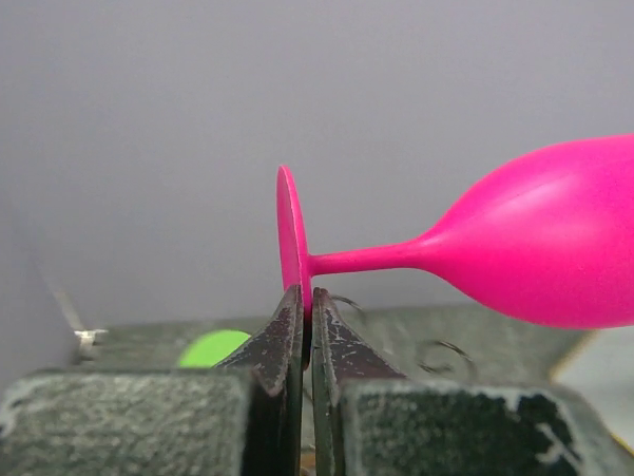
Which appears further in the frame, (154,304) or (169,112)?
(154,304)

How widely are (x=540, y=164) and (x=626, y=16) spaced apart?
48.3cm

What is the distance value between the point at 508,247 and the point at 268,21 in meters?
0.378

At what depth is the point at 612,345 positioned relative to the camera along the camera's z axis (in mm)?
686

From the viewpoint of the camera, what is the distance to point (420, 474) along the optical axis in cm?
3.3

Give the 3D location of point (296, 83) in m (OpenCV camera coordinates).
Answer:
(-0.023, -0.177, 0.477)

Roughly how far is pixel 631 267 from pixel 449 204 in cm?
51.7

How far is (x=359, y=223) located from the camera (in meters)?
0.644

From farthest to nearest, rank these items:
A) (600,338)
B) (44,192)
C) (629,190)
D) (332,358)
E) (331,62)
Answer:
(600,338) → (44,192) → (331,62) → (629,190) → (332,358)

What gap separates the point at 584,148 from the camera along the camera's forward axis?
0.155m

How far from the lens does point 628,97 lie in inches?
21.78

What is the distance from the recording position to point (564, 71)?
515 mm

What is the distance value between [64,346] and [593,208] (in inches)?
29.06

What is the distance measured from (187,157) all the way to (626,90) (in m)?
0.579

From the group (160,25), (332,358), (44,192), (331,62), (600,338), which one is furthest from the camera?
(600,338)

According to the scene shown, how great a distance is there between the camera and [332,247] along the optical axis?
67.4cm

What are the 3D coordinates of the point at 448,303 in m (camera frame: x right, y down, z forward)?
(0.268, 0.133, 0.838)

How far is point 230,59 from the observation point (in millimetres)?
446

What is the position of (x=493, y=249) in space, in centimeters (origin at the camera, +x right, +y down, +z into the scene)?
(6.4, 0.4, 15.0)

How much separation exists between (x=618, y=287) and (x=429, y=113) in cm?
42.4

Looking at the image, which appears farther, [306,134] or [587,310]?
[306,134]

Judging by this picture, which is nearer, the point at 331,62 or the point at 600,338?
the point at 331,62

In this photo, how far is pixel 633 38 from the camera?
499 mm
